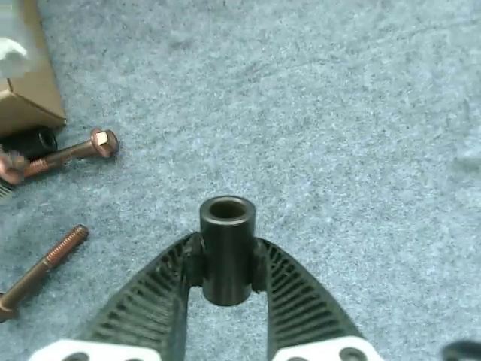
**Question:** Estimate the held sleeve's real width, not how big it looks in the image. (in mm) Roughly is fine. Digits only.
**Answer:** 18

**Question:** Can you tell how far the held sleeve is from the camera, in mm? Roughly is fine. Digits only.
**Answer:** 109

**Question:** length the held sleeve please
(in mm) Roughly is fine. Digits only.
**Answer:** 38

